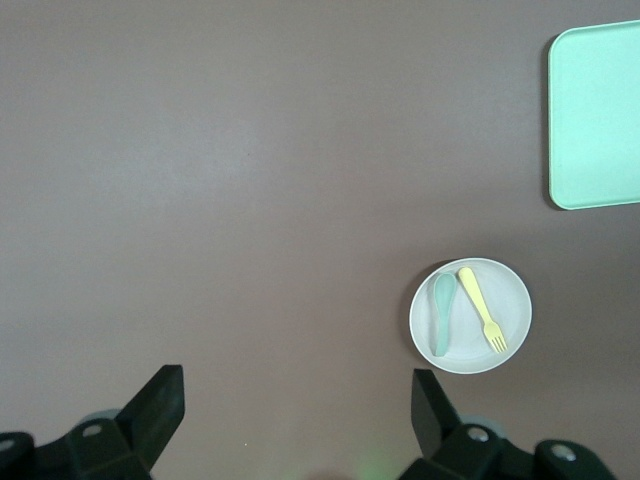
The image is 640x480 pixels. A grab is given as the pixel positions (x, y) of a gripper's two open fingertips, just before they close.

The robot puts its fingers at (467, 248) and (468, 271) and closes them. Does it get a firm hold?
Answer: Yes

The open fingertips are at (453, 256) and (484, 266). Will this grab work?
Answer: No

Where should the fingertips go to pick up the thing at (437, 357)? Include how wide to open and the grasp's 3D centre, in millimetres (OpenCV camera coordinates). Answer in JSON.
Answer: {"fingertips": [[427, 323], [458, 332]], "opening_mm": 55, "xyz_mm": [202, 140, 651]}

